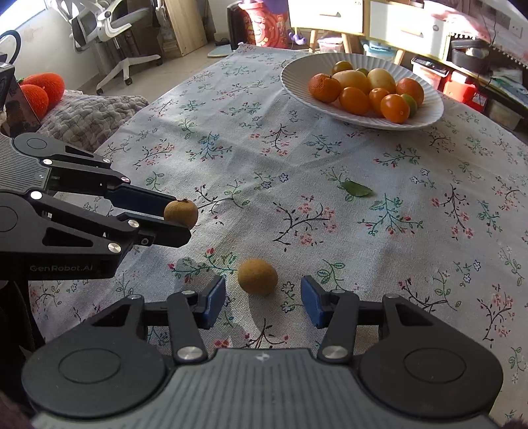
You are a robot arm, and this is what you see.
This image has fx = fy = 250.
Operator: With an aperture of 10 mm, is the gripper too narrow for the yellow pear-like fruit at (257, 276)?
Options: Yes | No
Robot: Yes
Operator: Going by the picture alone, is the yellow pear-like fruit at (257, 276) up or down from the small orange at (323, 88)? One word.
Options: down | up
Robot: down
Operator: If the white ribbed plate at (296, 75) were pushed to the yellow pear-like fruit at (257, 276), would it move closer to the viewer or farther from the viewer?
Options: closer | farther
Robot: closer
